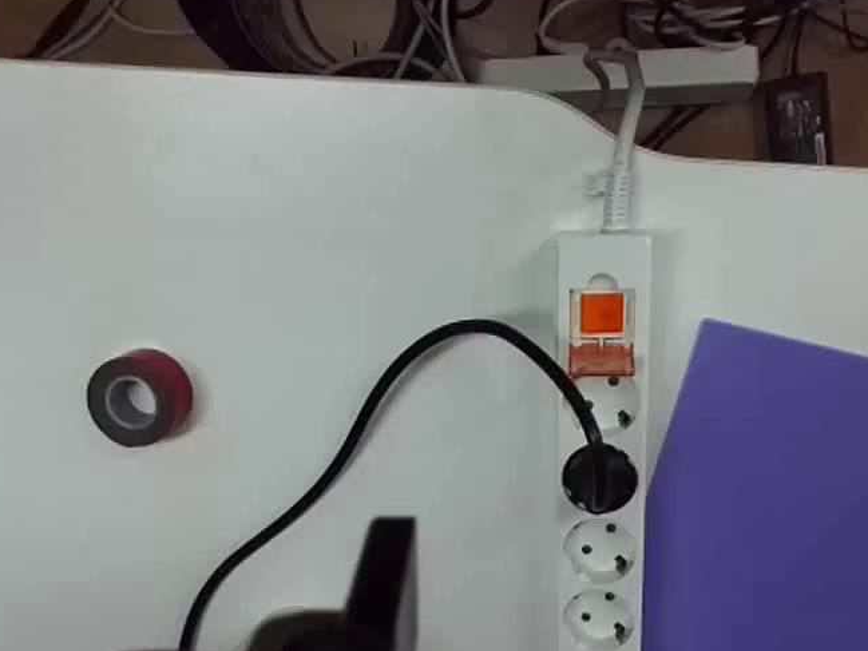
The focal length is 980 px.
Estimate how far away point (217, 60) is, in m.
1.189
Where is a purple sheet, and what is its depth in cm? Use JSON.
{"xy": [844, 453], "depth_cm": 54.6}
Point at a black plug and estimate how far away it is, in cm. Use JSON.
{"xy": [599, 477], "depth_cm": 46.0}
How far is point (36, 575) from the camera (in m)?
0.612
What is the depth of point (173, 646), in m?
0.620
